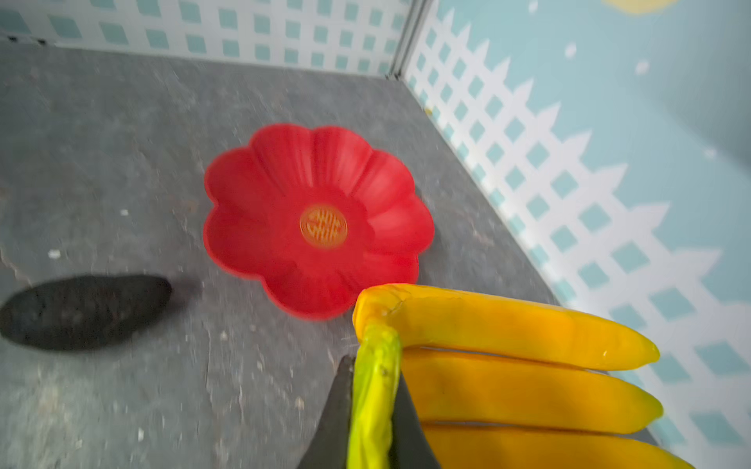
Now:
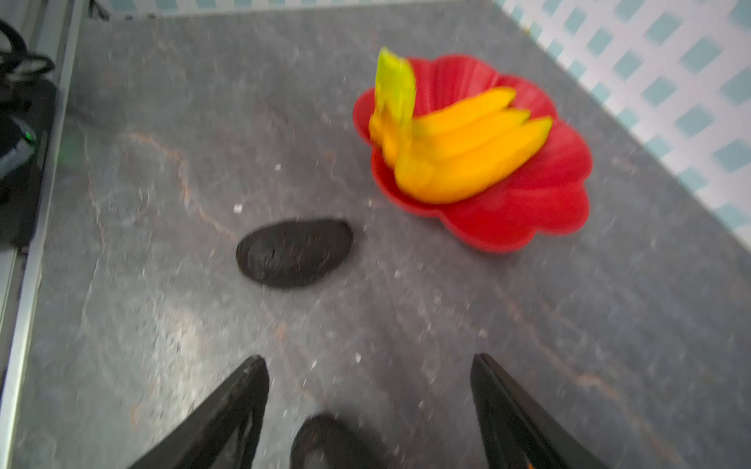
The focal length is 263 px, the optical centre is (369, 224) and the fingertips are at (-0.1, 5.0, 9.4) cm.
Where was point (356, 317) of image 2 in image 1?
[155, 386]
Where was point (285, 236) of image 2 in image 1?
[64, 295]
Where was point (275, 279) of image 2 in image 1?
[42, 342]
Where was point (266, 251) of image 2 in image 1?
[30, 311]
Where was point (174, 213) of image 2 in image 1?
out of view
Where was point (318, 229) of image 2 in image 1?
[115, 287]
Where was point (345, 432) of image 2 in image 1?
out of view
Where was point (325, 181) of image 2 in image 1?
[175, 232]
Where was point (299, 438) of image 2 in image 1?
out of view
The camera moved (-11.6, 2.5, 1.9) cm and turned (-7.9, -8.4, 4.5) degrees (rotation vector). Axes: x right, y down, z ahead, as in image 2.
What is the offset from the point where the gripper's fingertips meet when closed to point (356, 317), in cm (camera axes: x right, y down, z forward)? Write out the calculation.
In image 1: (155, 386)
Lens distortion: small
With the camera's turn undone = (155, 386) rotated by (7.9, 8.4, -4.5) degrees = (234, 340)
Shift in x = 234 - 356 = -122 px
Pixels from centre = 234 - 369 = -135 px
Depth = (focal length · move right - pixels from centre · move ahead) / shift = (263 · (-11.6) - (-135) · 1.9) / (-122) = (-3050.8 - (-256.5)) / (-122) = -2794.3 / (-122) = 22.9 cm
Right of the camera ≈ -1.1 cm
Down from the camera ≈ 7.6 cm
Offset = (right, down, depth) - fingertips = (-1.1, 7.6, 22.9) - (-0.1, 5.0, 9.4) = (-1.0, 2.6, 13.5) cm
Between the fingers? no
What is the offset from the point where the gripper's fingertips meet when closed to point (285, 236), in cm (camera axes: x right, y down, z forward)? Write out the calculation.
In image 1: (64, 295)
Lens distortion: small
With the camera's turn undone = (64, 295) rotated by (7.9, 8.4, -4.5) degrees = (152, 269)
Shift in x = 152 - 285 = -133 px
Pixels from centre = 152 - 369 = -217 px
Depth = (focal length · move right - pixels from centre · move ahead) / shift = (263 · (-11.6) - (-217) · 1.9) / (-133) = (-3050.8 - (-412.3)) / (-133) = -2638.5 / (-133) = 19.8 cm
Right of the camera = (x - centre x) · depth / focal length = (285 - 369) · 19.8 / 263 = -6.3 cm
Down from the camera = (y - centre y) · depth / focal length = (236 - 224) · 19.8 / 263 = 0.9 cm
Offset = (right, down, depth) - fingertips = (-6.3, 0.9, 19.8) - (-0.1, 5.0, 9.4) = (-6.2, -4.1, 10.4) cm
Between the fingers? no
